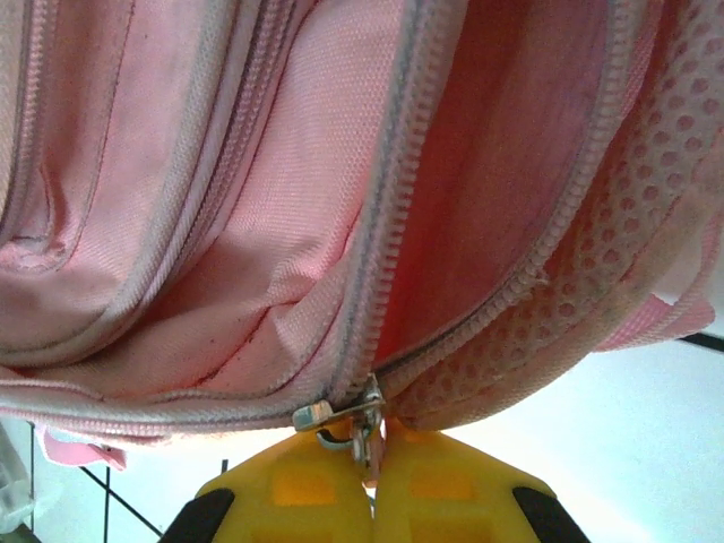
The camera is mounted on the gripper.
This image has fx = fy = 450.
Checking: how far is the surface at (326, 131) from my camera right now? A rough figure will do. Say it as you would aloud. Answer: nine centimetres
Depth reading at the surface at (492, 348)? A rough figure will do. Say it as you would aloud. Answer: nine centimetres
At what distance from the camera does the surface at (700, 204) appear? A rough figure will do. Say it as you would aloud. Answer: eight centimetres
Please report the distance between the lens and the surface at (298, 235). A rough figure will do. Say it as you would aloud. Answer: nine centimetres
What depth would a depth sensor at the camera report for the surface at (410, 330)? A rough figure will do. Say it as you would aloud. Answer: nine centimetres
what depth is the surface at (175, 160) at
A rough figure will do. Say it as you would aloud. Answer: nine centimetres
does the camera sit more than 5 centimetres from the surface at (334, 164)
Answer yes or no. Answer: yes
